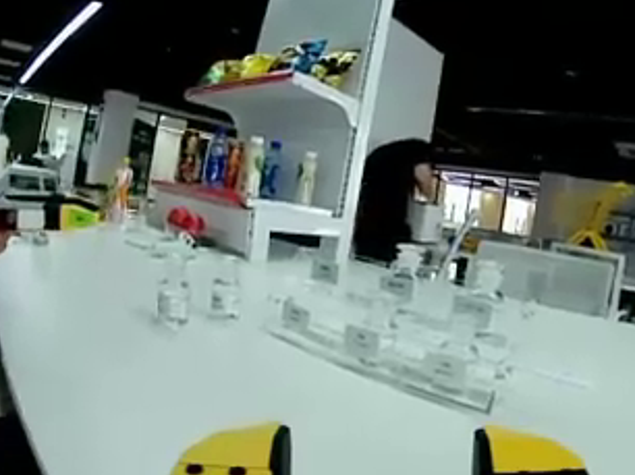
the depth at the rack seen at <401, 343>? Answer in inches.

20 in, roughly.

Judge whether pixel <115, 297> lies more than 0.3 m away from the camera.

yes

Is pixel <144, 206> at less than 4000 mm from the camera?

yes

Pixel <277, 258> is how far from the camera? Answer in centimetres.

About 130 cm.

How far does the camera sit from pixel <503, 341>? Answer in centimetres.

44 cm or so.

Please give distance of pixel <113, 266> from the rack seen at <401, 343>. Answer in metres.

I'd say 0.61 m.

